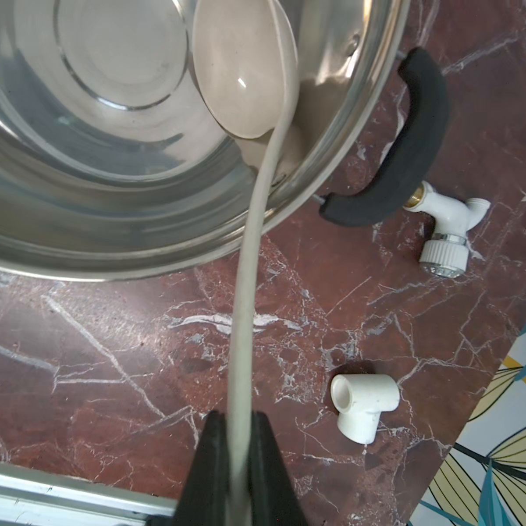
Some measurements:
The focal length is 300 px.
Could you tell me whether the small white pipe T-fitting near (x=364, y=395) would fit into a gap 0.1 meters wide? Write 1 for yes and 0 for no.
1
Check which of the black pot handle near (x=361, y=209) and the small white pipe T-fitting near (x=364, y=395) is farther from the camera.
the small white pipe T-fitting
Give me the direct distance from the small white pipe T-fitting near (x=364, y=395) to the black pot handle near (x=361, y=209). Measure in metres.
0.219 meters
